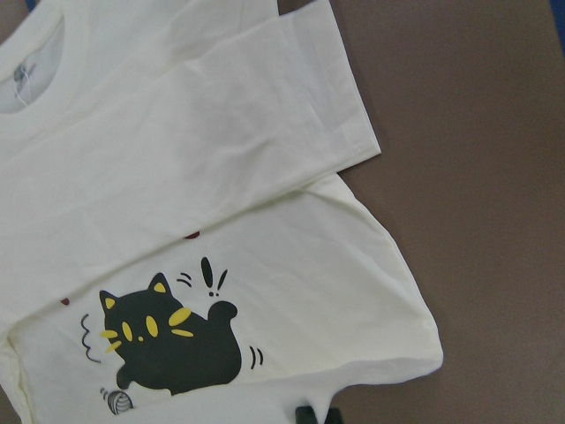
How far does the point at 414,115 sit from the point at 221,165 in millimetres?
152

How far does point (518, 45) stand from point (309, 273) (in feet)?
0.704

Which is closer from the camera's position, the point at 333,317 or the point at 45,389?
the point at 333,317

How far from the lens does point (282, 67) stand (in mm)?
314

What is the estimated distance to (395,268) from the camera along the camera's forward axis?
0.301 meters

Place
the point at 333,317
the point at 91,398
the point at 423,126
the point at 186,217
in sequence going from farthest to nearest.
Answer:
the point at 91,398 > the point at 186,217 > the point at 333,317 > the point at 423,126

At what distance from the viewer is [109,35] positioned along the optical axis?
1.146 ft

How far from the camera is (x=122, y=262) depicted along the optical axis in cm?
35.3

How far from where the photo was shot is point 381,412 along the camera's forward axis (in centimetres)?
32.0

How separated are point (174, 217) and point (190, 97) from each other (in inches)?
3.92

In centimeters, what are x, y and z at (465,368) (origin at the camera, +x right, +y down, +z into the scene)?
(13.4, 11.6, 30.0)

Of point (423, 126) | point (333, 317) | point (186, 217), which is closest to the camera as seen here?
point (423, 126)

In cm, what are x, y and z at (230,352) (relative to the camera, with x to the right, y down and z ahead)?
(-4.4, 11.6, 33.6)

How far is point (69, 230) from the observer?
363mm

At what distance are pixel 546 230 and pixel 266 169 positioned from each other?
0.202m

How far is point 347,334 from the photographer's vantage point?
1.021 ft

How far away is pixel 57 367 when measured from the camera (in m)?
0.381

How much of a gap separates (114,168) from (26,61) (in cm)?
13.6

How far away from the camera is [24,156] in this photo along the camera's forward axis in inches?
14.64

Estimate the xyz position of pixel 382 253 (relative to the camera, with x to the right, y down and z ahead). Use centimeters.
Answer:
(7.3, 3.2, 30.2)

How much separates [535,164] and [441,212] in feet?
0.221

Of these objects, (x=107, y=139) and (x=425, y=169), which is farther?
(x=107, y=139)
